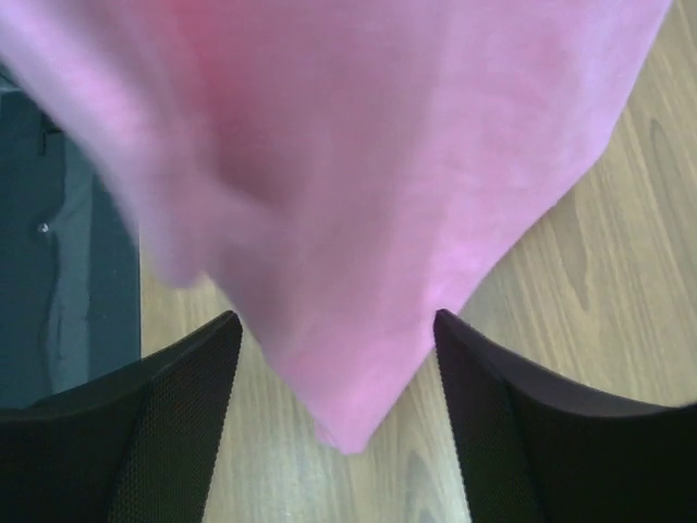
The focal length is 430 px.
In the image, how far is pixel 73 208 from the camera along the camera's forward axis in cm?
34.0

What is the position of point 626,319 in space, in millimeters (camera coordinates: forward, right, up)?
(283, 183, -37)

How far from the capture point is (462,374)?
0.12 meters

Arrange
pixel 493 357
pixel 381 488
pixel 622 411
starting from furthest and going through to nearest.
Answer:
pixel 381 488, pixel 493 357, pixel 622 411

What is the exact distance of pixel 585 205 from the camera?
0.988 feet

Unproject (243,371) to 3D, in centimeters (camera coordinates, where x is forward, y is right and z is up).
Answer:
(30.2, -7.5, -7.5)

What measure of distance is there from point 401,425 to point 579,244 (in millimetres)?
174

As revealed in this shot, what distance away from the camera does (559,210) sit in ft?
0.99

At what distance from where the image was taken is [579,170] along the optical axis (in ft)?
1.00

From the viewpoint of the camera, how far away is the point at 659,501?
0.05 m

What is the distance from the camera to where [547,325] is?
0.29 m

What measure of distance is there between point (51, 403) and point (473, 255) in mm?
263

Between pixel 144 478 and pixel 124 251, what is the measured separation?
0.28 meters

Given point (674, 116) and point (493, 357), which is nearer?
point (493, 357)

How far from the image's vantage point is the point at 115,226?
334mm

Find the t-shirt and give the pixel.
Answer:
(370,219)

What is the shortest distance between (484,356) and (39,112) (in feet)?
1.39

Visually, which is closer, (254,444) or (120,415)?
(120,415)
